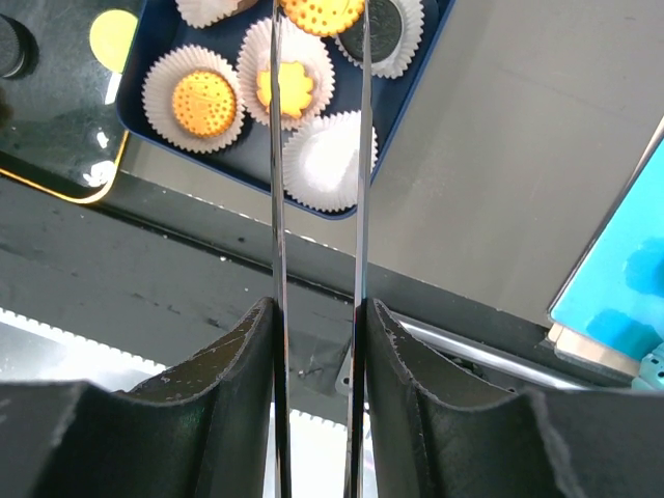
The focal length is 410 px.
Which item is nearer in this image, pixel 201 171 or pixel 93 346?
pixel 201 171

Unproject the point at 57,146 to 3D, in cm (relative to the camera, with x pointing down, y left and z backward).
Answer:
(-8.8, 22.8, -33.4)

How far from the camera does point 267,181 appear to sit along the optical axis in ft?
1.103

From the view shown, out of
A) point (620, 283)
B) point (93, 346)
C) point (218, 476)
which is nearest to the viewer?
point (218, 476)

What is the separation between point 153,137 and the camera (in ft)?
1.003

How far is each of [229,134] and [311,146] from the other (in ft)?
0.214

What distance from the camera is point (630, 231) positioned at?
0.334 m

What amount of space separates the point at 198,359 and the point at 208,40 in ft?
0.984

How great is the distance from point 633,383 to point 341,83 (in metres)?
0.356

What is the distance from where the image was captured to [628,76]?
31.2 cm

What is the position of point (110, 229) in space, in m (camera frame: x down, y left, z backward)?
(-0.019, 0.191, -0.348)

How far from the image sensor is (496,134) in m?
0.324

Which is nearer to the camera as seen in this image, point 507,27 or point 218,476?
point 218,476

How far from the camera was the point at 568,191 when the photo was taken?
1.087ft

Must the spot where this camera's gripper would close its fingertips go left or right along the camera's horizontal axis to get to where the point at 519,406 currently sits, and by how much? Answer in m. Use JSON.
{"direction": "right", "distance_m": 0.022}

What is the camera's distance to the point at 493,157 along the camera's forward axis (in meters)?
0.328

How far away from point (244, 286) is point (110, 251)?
120mm

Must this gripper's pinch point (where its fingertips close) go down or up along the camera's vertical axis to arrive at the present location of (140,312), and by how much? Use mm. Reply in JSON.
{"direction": "down", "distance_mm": 33}

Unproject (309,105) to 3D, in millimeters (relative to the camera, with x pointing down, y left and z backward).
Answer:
(-112, 17, -308)

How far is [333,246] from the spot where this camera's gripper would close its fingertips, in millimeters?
199

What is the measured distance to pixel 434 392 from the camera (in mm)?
70

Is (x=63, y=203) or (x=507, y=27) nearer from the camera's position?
(x=507, y=27)

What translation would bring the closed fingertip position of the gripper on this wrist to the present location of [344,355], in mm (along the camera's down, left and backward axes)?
(71, -15, -213)

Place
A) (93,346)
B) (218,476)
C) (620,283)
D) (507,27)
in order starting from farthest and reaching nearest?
(93,346), (620,283), (507,27), (218,476)

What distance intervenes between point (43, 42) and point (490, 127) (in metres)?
0.360

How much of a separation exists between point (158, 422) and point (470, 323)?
0.355 metres

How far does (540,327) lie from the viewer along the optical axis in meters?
0.364
